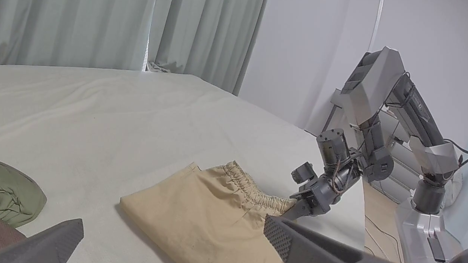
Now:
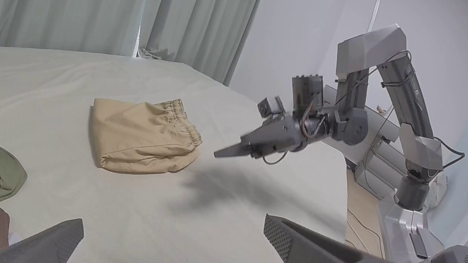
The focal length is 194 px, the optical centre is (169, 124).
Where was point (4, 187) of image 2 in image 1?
[24, 211]
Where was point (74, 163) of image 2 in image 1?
[93, 184]
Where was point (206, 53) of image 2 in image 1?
[214, 63]
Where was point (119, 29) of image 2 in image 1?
[128, 44]
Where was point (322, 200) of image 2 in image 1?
[340, 209]
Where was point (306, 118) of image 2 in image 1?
moved
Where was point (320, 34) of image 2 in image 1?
[327, 38]
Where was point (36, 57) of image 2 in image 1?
[48, 74]
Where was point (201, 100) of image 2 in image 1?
[214, 113]
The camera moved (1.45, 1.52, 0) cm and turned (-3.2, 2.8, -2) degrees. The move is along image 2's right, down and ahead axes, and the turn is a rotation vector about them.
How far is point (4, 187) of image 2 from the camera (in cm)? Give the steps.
In image 1: (24, 211)
Lens distortion: too large to triangulate
Estimated depth ≈ 21.5 cm
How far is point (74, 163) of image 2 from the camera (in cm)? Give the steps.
In image 1: (93, 184)
Lens distortion: too large to triangulate
Estimated depth ≈ 32.6 cm
